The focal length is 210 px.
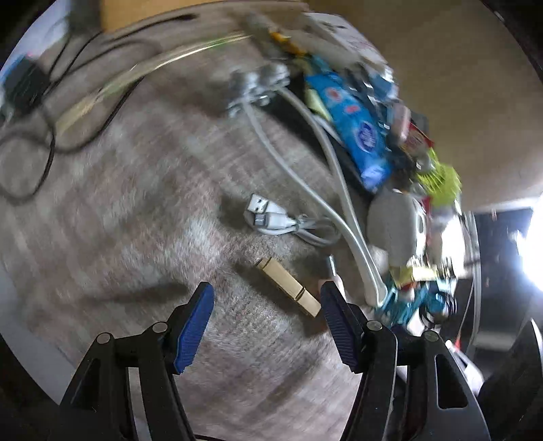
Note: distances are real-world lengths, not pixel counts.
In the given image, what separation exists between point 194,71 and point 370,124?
0.176m

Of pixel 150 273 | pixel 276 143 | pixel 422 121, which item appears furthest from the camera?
pixel 422 121

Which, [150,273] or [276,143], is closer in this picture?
[150,273]

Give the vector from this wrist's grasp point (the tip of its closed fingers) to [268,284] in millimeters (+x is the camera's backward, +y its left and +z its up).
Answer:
(-15, 0, -5)

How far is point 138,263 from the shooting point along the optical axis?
4.49 inches

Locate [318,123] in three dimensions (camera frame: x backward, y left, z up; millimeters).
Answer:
(-168, -45, 94)

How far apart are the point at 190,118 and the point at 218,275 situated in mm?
117

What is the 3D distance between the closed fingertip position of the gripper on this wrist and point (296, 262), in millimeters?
32

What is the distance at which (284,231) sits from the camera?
0.147m

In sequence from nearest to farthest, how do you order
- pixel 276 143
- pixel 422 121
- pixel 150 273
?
1. pixel 150 273
2. pixel 276 143
3. pixel 422 121

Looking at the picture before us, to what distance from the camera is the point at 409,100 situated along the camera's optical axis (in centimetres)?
27.3

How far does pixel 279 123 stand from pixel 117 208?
0.141 m

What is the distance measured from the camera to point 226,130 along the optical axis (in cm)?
14.4

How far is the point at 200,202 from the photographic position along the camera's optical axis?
13.3 centimetres

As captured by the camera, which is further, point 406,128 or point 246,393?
point 406,128

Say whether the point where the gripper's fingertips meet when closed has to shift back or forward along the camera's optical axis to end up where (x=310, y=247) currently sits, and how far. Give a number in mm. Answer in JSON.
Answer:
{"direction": "forward", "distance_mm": 29}

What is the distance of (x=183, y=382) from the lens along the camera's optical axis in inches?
4.47

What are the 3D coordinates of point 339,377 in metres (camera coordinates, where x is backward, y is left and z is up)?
(-0.164, -0.072, -0.151)

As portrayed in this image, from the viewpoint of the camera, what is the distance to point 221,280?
133 mm

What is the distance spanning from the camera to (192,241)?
12.9cm

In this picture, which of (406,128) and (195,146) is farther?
(406,128)

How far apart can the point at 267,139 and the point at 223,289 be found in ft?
0.380

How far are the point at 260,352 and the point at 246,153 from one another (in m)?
0.150

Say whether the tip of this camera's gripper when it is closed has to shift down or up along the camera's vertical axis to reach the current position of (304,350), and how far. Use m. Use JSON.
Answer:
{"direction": "down", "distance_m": 0.066}

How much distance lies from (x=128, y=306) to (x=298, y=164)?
165mm

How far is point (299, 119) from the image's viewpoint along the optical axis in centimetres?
16.8

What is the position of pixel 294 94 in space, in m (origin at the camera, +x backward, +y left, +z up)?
(-0.164, -0.024, 0.124)
